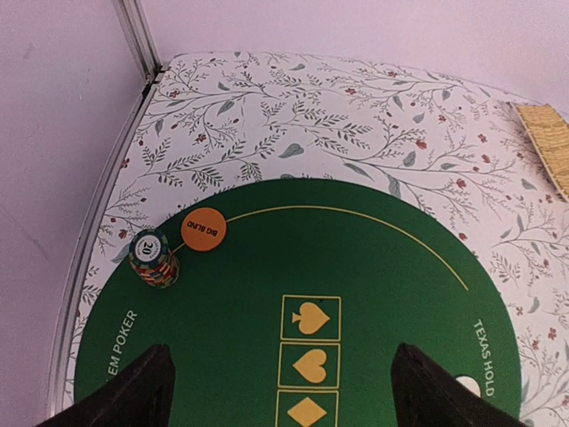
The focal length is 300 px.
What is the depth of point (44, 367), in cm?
26.4
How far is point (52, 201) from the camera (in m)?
0.298
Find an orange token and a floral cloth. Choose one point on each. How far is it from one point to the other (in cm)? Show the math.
Orange token: pixel (204, 226), depth ~ 30.9 cm
Floral cloth: pixel (433, 140), depth ~ 37.0 cm
Offset across the image ~ 30.7 cm
Depth offset = 37.0 - 30.9 = 6.1 cm
Total distance = sqrt(offset across the image**2 + depth offset**2) = sqrt(30.7**2 + 6.1**2) = 31.3 cm
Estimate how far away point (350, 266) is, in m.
0.293
